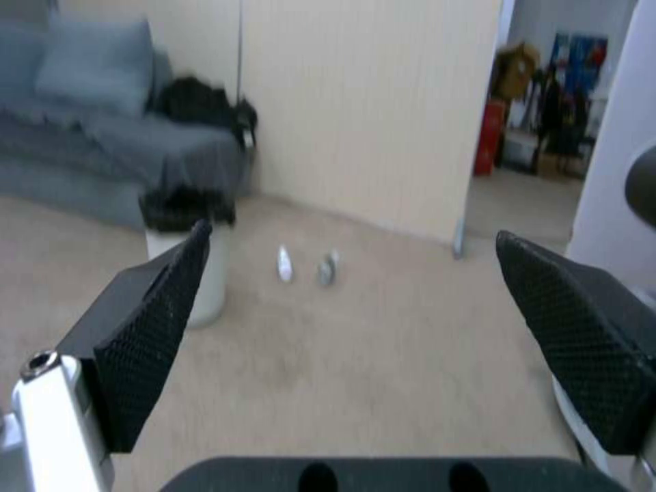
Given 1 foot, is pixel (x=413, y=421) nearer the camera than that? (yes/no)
no

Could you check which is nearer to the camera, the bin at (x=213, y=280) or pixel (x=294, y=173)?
the bin at (x=213, y=280)

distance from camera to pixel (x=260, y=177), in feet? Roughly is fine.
7 feet

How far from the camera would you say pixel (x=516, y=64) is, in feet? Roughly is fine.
16 feet

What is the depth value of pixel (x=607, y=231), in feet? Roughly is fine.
4 feet

